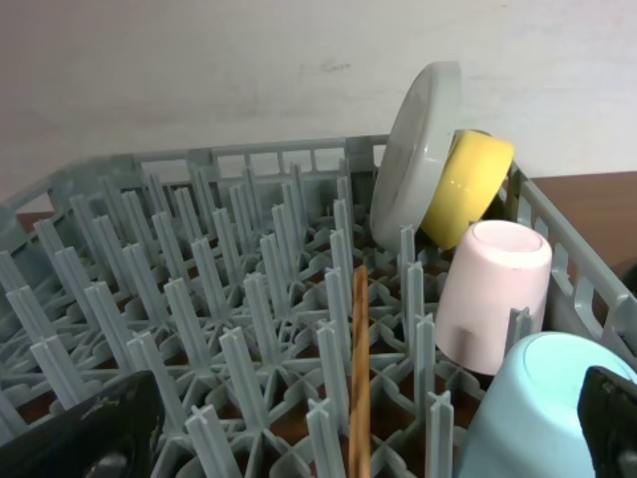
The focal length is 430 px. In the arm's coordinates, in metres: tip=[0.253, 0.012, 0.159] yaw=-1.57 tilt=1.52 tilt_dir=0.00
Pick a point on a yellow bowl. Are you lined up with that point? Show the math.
Yellow bowl: pixel (481, 159)
Spot straight below the gripper: below the image
Error right in the image ≈ 0.089 m
Error up in the image ≈ 0.284 m
Image right, in the arm's axes = (cos(yaw), sin(yaw)) = (cos(-1.57), sin(-1.57)) = (0.001, -1.000)
Image up, in the arm's axes = (-sin(yaw), cos(yaw)) = (1.000, 0.001)
Move = error right × image right + error up × image up = 0.089 × (0.001, -1.000) + 0.284 × (1.000, 0.001) = (0.284, -0.089) m
New position = tip + move = (0.253, 0.012) + (0.284, -0.089) = (0.537, -0.077) m
Length of the move = √(0.284² + (-0.089)²) = 0.298 m
Lined up (within 0.02 m)? 0.298 ≥ 0.02, so no
